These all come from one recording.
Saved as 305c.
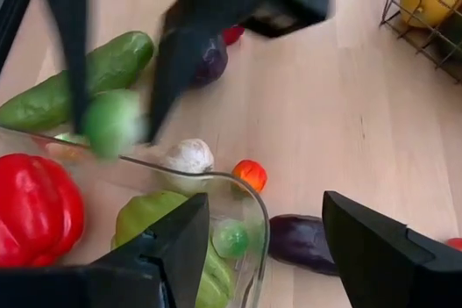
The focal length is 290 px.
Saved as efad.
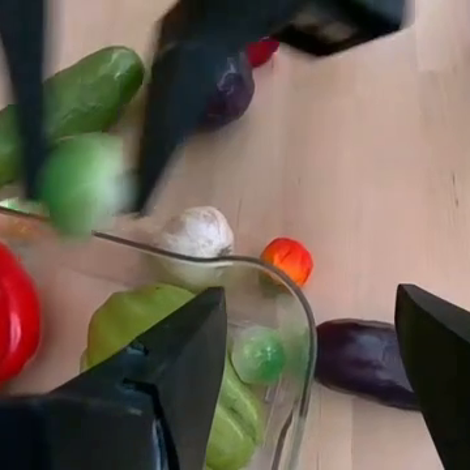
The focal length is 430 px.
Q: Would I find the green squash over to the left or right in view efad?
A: left
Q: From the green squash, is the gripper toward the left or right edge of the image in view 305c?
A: right
